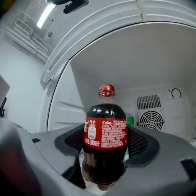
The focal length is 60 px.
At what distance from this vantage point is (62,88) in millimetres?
117

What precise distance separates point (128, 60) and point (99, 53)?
6.4 cm

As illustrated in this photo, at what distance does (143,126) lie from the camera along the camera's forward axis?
0.142 meters

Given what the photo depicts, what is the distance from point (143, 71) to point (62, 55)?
4.648 ft

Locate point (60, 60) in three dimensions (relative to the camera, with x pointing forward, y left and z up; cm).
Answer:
(94.8, 76.8, 73.7)

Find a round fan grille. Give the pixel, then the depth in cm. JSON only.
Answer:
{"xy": [151, 119], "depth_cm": 13.2}

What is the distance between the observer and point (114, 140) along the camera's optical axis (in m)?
0.058

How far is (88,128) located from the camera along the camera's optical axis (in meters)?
0.070

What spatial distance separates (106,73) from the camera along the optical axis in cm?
14.5

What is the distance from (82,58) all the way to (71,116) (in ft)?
0.448

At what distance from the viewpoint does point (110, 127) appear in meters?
0.061

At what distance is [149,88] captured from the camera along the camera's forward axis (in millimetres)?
167

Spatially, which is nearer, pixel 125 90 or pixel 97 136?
pixel 97 136

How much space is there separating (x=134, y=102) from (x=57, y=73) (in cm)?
181.1

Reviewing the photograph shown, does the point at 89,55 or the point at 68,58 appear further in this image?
the point at 68,58

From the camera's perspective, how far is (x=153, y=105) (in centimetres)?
14.6

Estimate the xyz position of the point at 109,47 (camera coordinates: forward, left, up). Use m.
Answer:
(0.087, -0.018, 0.096)

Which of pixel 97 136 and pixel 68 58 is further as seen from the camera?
pixel 68 58

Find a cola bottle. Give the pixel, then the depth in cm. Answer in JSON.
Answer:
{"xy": [105, 132], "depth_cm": 6.0}
